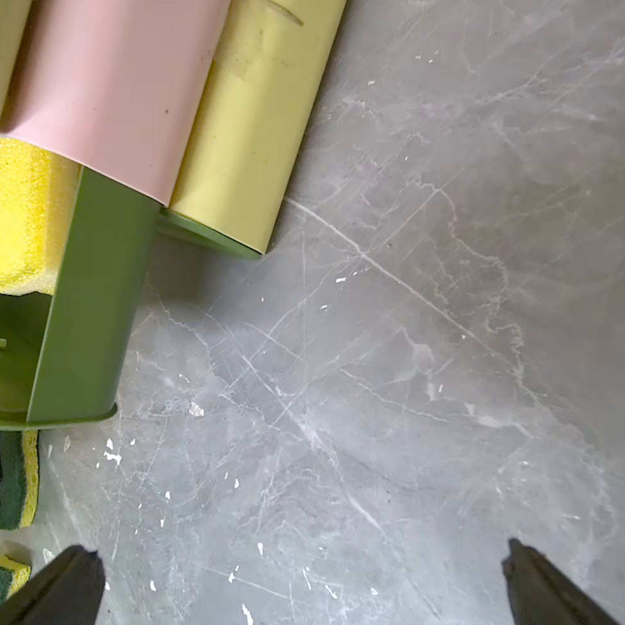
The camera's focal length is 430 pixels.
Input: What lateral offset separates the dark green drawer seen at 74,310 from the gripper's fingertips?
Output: Left 98 millimeters
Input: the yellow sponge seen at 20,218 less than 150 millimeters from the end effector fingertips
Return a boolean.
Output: False
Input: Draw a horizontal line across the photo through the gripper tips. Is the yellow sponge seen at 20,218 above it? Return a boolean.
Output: True
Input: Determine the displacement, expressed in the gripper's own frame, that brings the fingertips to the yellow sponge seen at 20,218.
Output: Left 142 millimeters, then up 34 millimeters, then forward 159 millimeters
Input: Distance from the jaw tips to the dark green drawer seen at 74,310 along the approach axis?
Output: 112 millimeters
